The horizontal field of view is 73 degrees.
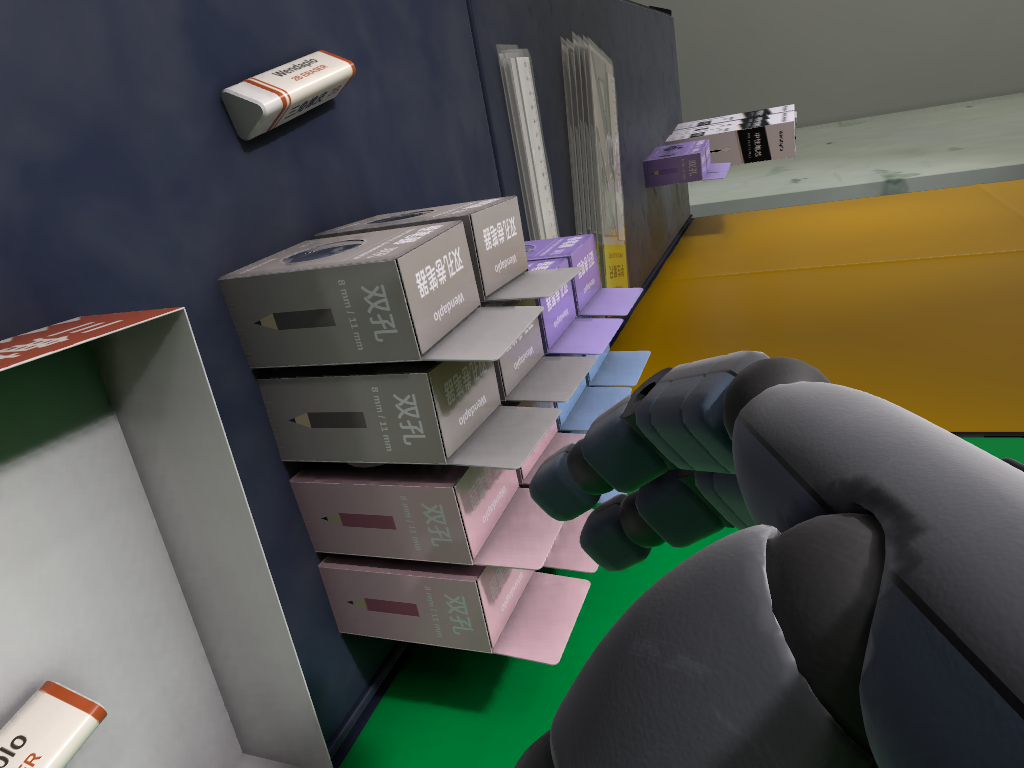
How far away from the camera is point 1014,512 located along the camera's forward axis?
59 mm

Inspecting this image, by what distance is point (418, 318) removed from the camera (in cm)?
23.4

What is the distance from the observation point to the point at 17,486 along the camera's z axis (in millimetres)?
186

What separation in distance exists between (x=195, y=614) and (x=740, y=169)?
6.171 feet

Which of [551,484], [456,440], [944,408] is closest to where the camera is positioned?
[551,484]

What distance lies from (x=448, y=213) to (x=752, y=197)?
1.29 metres

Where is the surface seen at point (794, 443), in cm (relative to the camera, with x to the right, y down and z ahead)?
(3.5, 0.7, 8.7)

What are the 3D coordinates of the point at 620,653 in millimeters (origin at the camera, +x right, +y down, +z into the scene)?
(12, 29, 75)

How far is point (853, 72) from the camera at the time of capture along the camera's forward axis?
2.52 metres

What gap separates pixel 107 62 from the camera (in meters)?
0.21

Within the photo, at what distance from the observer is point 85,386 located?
0.669 ft

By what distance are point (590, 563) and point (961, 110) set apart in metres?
2.52

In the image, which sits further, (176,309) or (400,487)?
(400,487)

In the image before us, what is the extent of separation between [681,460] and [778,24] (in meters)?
2.90

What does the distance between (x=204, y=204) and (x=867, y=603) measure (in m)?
0.25

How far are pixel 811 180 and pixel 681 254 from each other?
0.61 metres

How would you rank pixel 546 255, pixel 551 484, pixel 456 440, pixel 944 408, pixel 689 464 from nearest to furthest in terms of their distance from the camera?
1. pixel 689 464
2. pixel 551 484
3. pixel 456 440
4. pixel 546 255
5. pixel 944 408

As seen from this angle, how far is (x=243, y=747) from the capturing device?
0.26m

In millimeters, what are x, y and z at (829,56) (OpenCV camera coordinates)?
(1158, -1195, 2524)

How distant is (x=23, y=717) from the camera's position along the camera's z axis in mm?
179

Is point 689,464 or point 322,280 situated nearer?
point 689,464

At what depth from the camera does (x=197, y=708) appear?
0.24 m

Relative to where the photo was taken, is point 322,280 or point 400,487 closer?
point 322,280
